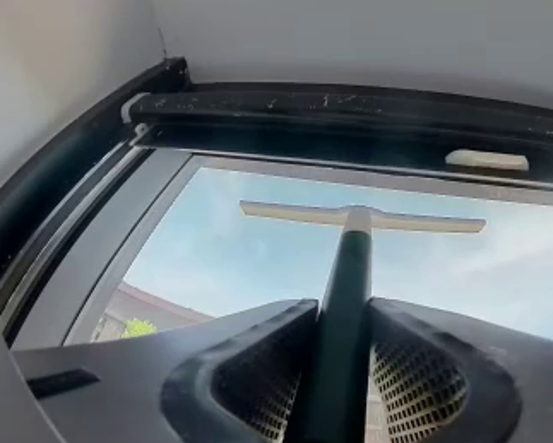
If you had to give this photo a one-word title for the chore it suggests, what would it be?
Cleaning
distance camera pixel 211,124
The camera is 26.3 centimetres from pixel 211,124.
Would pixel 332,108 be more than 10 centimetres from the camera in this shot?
yes
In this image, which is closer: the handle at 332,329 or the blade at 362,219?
Should be the handle.
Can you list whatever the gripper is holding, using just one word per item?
Squeegee
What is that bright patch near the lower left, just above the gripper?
Green foliage outside
